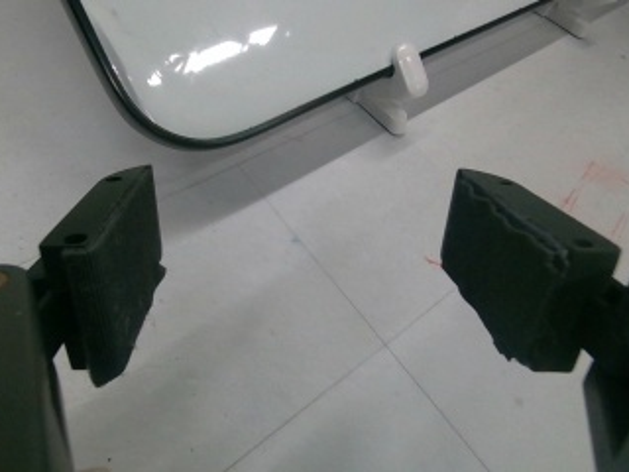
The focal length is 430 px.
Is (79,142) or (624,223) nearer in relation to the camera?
(79,142)

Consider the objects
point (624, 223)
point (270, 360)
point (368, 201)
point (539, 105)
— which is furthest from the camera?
point (539, 105)

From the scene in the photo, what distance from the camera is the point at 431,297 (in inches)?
6.40

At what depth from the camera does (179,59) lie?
5.17 inches

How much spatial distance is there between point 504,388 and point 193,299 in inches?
4.30

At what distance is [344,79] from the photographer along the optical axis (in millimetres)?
166

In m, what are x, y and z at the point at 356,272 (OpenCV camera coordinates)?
(0.015, 0.014, 0.162)

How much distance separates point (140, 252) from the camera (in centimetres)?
9.1

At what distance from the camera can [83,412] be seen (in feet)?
0.386

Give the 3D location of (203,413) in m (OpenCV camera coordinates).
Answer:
(-0.033, 0.053, 0.125)

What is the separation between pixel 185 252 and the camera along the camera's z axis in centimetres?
15.2

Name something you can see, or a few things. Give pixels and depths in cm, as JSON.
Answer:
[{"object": "whiteboard", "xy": [274, 48], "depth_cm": 14.9}]

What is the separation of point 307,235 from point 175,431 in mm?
82

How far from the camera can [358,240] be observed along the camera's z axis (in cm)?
17.0

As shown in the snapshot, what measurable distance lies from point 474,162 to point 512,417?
0.113 metres

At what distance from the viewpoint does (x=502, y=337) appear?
92 millimetres

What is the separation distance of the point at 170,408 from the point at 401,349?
0.078m

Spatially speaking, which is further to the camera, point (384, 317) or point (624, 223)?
point (624, 223)
